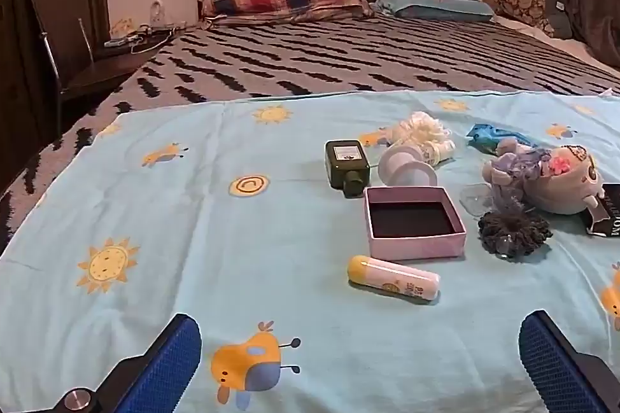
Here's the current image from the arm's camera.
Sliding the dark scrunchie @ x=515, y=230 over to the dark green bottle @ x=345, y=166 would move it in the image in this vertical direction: up.
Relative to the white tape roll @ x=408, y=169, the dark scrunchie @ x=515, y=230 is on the right in the image.
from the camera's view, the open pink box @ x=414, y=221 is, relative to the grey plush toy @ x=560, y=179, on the left.
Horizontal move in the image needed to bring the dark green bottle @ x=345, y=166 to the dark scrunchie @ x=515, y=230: right.
